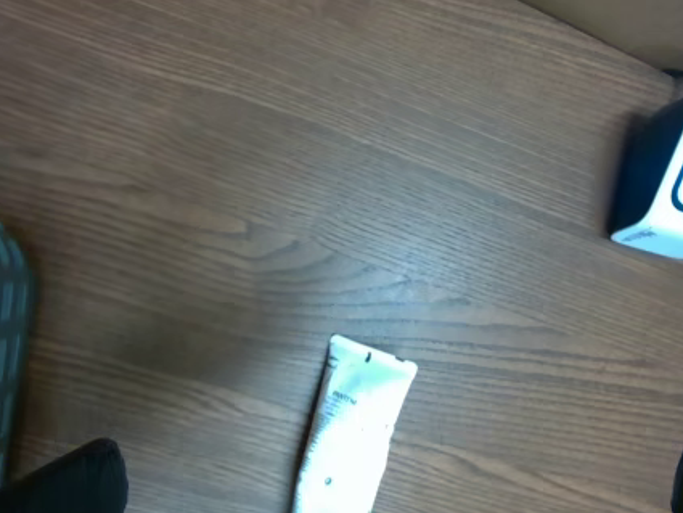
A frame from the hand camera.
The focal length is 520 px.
**Question:** Is the tube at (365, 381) found on the right side of the jaws from the camera's view? Write 1 for yes and 0 for no.
**Answer:** 0

**Question:** I need the approach-axis distance from the fingertips to the tube. (Unit: cm) Roughly is fine.
**Answer:** 25

